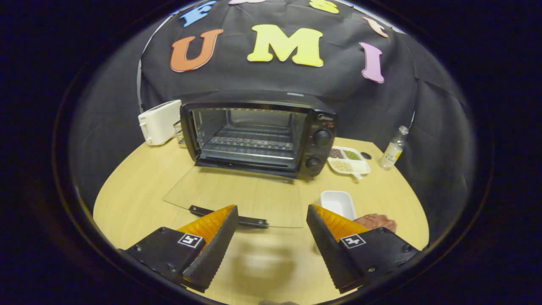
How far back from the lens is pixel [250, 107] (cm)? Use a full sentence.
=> From where the picture was taken, pixel [250, 107] is about 24.9 cm away.
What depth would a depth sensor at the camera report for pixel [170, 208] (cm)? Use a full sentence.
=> Seen from the camera, pixel [170, 208] lies at a depth of 22.0 cm.
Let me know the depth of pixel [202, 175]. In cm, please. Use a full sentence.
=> Pixel [202, 175] has a depth from the camera of 33.4 cm.
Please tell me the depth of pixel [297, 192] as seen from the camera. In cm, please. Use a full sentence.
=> The depth at pixel [297, 192] is 30.9 cm.
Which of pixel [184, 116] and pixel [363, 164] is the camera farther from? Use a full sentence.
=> Comparing pixel [184, 116] with pixel [363, 164], the object at greater depth is pixel [363, 164].
